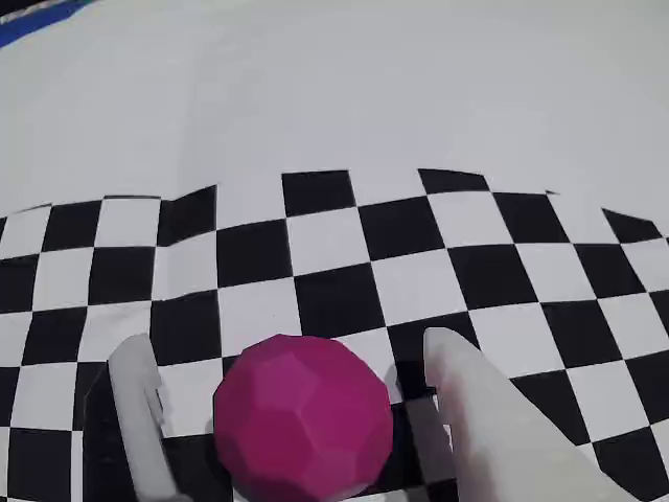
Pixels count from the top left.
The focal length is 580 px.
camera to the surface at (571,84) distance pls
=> approx. 8.8 inches
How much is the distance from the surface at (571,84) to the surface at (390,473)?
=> approx. 7.1 inches
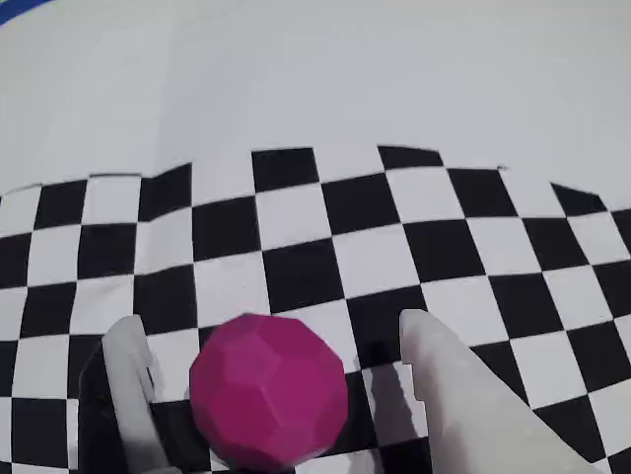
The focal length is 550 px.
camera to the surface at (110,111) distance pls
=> approx. 7.5 inches
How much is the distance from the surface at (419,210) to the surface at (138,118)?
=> approx. 4.4 inches
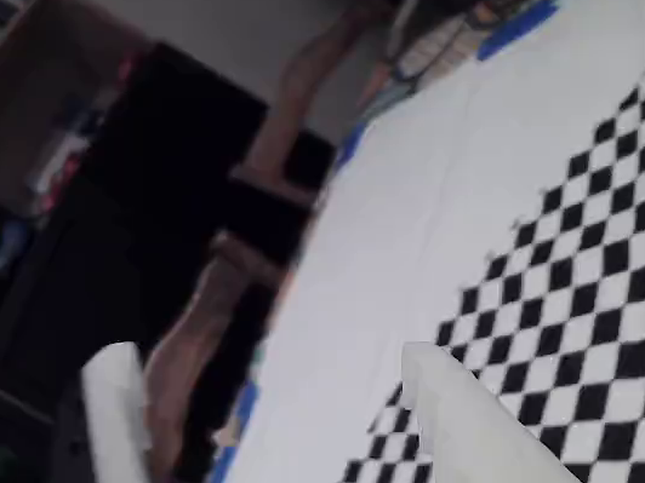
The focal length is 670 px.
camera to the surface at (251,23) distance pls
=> approx. 63.9 inches
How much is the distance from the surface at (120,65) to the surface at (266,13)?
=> approx. 16.0 inches
